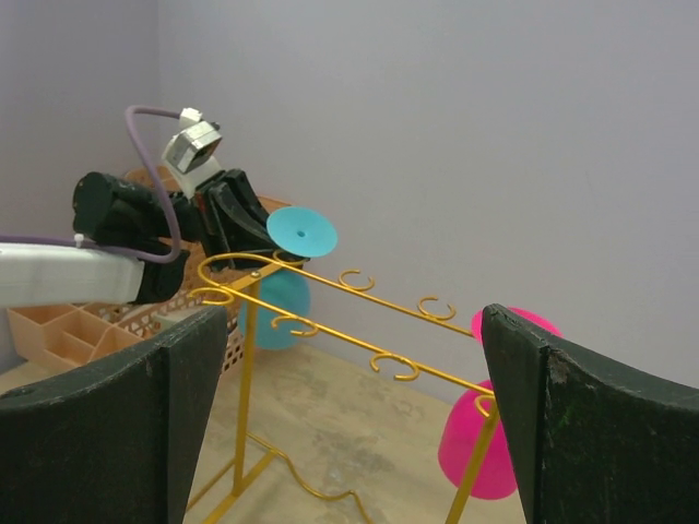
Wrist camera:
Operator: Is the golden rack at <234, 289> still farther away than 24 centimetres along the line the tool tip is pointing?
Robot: no
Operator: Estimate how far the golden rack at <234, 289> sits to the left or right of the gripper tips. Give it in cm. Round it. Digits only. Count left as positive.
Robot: 10
